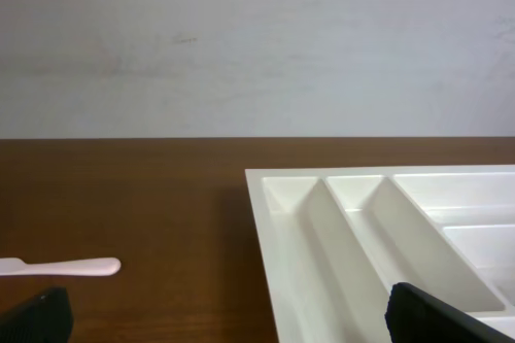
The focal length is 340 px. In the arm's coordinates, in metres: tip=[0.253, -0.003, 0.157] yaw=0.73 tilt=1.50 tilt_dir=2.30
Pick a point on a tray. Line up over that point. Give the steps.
Tray: pixel (449, 229)
Where the gripper would land: below the image
Offset right in the image ~ 0.220 m
Offset up in the image ~ 0.201 m
Image right, in the arm's axes = (cos(yaw), sin(yaw)) = (cos(0.73), sin(0.73)) = (0.745, 0.667)
Image up, in the arm's axes = (-sin(yaw), cos(yaw)) = (-0.667, 0.745)
Move = offset right * image right + offset up * image up = 0.220 * (0.745, 0.667) + 0.201 * (-0.667, 0.745) = (0.030, 0.296) m
New position = tip + move = (0.253, -0.003) + (0.030, 0.296) = (0.283, 0.293) m
Length of the move = sqrt(0.030**2 + 0.296**2) = 0.298 m
Already lined up (within 0.02 m)? 0.298 >= 0.02, so no
